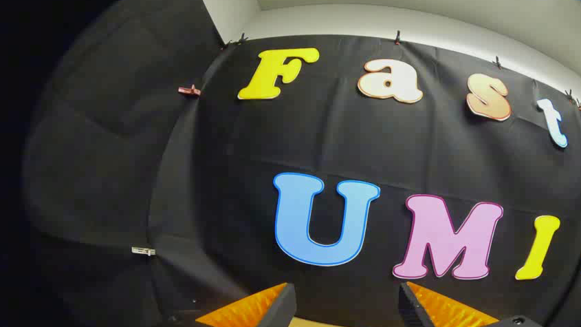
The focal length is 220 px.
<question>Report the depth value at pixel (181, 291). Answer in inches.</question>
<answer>approximately 26.6 inches</answer>
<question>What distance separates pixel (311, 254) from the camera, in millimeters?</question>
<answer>approximately 644 millimeters</answer>
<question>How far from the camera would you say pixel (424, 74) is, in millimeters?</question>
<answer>approximately 625 millimeters</answer>
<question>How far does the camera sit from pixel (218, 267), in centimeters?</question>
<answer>approximately 79.9 centimeters</answer>
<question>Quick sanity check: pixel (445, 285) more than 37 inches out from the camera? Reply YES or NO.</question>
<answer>NO</answer>
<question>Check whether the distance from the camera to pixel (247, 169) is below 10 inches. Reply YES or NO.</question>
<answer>NO</answer>
